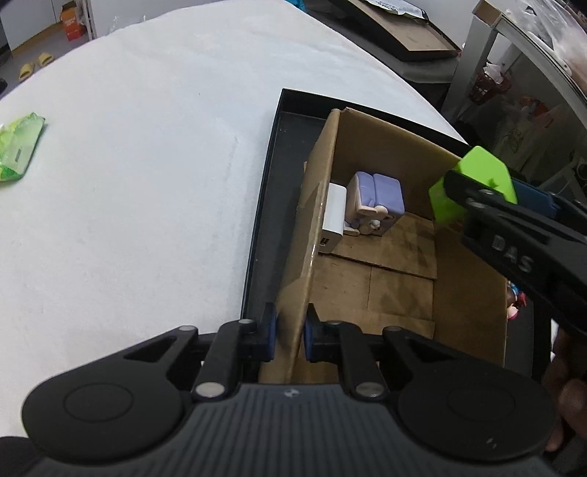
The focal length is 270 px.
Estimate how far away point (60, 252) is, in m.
0.188
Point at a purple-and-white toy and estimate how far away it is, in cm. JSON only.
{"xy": [376, 203], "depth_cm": 20.6}
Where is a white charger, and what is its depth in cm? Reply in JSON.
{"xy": [334, 216], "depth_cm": 19.9}
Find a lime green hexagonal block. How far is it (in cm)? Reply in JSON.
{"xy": [485, 166], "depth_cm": 13.8}
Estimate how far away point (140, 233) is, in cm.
21.1
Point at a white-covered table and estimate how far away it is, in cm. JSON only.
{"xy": [146, 176], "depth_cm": 23.3}
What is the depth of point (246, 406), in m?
0.053
